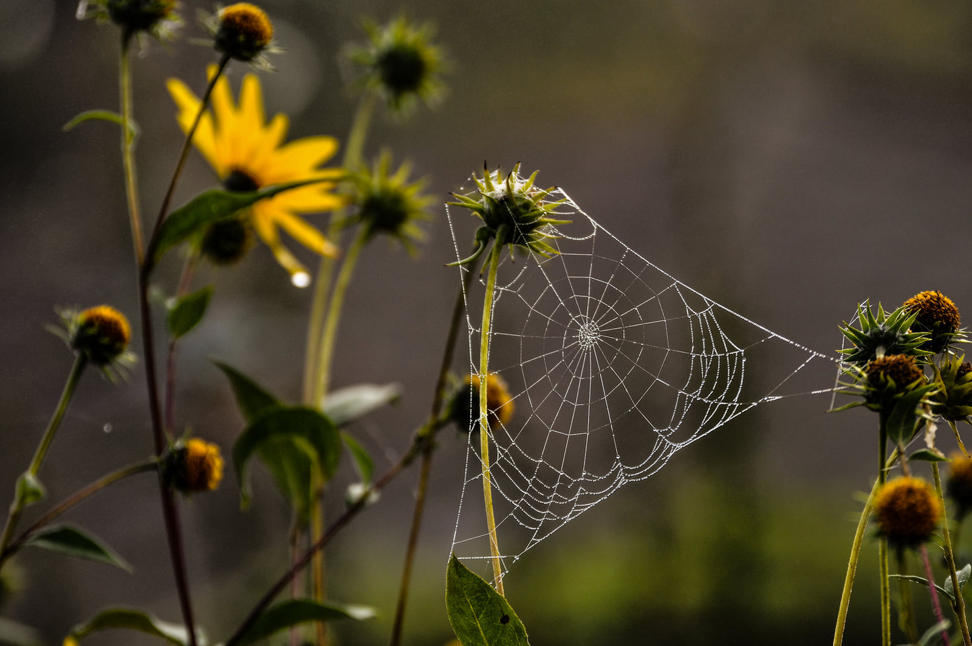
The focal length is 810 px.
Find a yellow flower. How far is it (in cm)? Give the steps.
Pixel: (265, 165)
Edge pixels: (179, 80), (333, 255)
Size in pixels = sqrt((333 - 179)^2 + (255 - 80)^2) = 233 px
Physical size: about 9.0 cm
Depth = focal length * physical size / size in pixels = 810 * 9.0 / 233 = 31.3 cm
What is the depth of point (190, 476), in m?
0.236
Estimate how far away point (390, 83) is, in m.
0.341
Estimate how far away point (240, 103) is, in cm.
31.5
